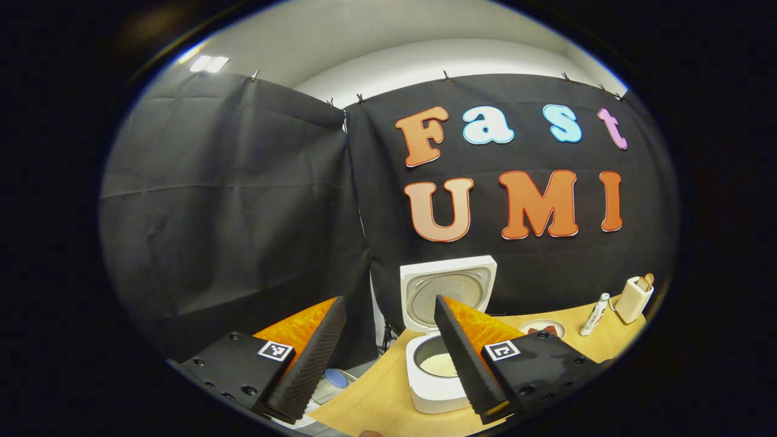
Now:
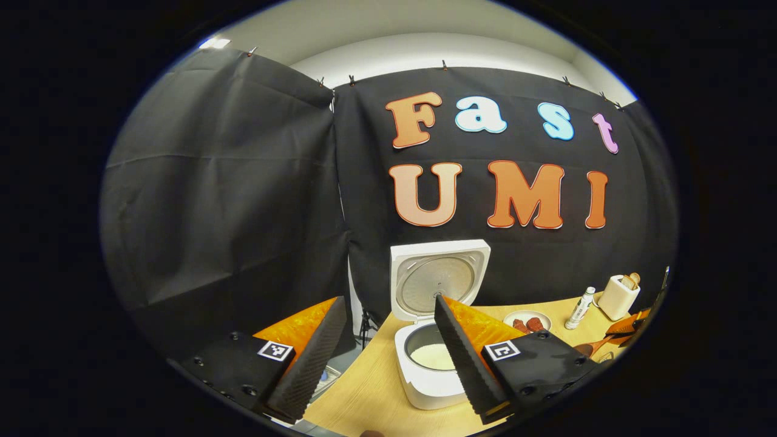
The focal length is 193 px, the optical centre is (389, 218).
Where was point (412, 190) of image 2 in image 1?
[427, 207]
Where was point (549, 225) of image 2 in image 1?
[564, 232]
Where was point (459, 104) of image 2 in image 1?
[465, 117]
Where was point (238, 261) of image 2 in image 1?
[265, 278]
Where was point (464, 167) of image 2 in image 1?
[476, 181]
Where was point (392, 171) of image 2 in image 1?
[407, 190]
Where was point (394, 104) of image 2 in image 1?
[403, 122]
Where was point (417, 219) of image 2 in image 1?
[434, 235]
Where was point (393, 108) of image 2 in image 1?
[403, 126]
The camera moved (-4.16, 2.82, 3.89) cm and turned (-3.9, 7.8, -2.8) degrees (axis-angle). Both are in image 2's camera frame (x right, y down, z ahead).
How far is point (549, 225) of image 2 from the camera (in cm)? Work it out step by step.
Match in image 1: (564, 232)
Lens distortion: too large to triangulate
Depth by eye ≈ 63.4 cm
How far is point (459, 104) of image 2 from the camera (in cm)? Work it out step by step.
Match in image 1: (465, 117)
Lens distortion: too large to triangulate
Depth by eye ≈ 72.1 cm
